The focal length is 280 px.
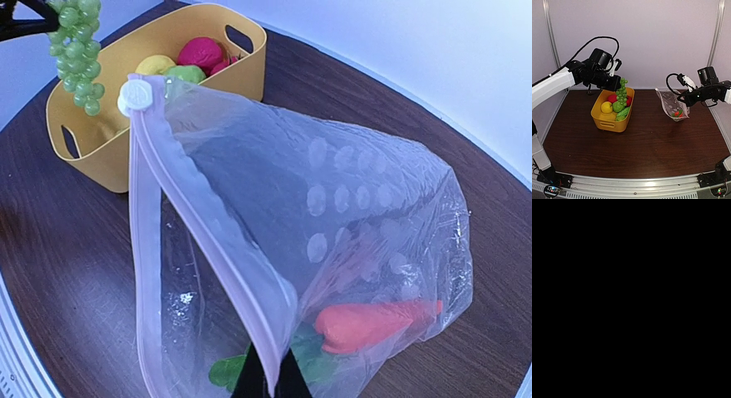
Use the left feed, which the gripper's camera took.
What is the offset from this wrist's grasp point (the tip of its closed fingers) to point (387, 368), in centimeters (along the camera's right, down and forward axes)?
(13.0, 13.7, 16.5)

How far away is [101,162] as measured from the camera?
0.913 ft

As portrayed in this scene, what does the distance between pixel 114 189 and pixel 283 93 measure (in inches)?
11.56

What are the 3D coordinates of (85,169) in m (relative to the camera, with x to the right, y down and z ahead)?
(-0.217, -0.032, 0.281)

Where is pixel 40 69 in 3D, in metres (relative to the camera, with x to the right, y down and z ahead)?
(-0.584, -0.326, 0.497)

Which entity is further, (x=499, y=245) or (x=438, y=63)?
(x=438, y=63)

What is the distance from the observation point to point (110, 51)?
356 millimetres

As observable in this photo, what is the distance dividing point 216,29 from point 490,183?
0.511 meters

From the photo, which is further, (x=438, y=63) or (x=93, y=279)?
(x=438, y=63)

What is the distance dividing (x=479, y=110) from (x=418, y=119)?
112mm

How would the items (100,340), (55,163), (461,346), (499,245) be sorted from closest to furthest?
1. (461,346)
2. (100,340)
3. (499,245)
4. (55,163)

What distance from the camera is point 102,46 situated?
0.566 meters

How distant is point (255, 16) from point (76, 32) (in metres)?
0.467

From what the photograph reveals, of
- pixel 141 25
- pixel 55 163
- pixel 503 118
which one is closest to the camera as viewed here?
pixel 503 118

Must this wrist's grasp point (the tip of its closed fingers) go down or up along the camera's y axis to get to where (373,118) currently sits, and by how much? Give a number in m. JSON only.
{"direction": "up", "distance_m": 0.175}

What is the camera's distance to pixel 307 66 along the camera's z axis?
45.9 cm

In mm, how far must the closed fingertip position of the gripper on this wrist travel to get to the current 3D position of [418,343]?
268

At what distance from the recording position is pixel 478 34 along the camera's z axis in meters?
0.275

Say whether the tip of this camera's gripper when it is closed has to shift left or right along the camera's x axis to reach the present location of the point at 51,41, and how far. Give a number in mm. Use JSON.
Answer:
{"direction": "left", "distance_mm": 208}

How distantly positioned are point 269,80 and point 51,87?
55.1 centimetres

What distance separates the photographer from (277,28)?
1.754 feet

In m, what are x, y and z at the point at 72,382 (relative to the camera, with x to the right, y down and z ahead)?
(-0.263, 0.246, 0.254)

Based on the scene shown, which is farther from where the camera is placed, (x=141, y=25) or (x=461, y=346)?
(x=141, y=25)

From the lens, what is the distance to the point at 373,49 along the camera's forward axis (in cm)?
43.1

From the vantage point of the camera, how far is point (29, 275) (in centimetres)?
31.8

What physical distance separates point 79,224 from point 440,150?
1.826 ft

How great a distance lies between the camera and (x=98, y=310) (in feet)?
0.979
